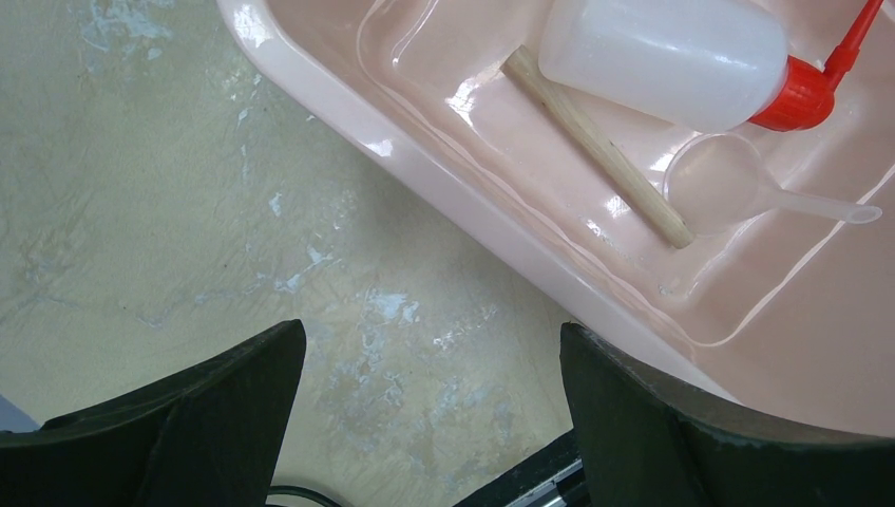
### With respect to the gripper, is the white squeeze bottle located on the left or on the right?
Right.

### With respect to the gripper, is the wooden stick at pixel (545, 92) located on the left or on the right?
Right.

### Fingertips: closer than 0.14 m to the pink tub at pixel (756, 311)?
No.

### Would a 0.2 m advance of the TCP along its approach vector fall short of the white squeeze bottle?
No.

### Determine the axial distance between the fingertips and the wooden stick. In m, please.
0.149 m.

